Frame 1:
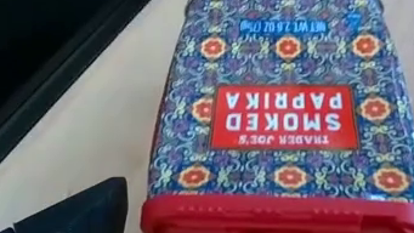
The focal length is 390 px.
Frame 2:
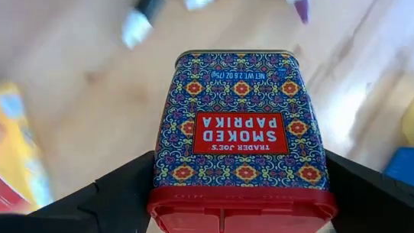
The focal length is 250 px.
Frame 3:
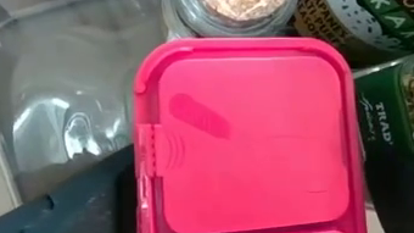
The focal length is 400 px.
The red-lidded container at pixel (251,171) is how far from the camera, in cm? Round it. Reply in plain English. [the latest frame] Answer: Somewhere near 8 centimeters.
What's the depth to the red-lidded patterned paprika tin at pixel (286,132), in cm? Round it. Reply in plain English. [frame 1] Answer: Looks like 10 centimeters.
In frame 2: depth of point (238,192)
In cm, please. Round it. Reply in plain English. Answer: 8 centimeters, roughly.
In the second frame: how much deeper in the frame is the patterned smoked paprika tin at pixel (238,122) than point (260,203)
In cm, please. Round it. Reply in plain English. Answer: The patterned smoked paprika tin at pixel (238,122) is farther by 2 centimeters.
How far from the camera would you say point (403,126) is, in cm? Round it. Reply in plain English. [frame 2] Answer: I'd say 37 centimeters.
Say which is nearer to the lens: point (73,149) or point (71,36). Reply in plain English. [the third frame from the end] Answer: Point (73,149) is the nearer one.
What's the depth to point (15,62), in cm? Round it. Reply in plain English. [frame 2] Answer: Somewhere near 19 centimeters.
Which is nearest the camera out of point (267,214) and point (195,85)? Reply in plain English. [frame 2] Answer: Point (267,214) is closer.
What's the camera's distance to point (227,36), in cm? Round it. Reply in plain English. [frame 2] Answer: Close to 24 centimeters.
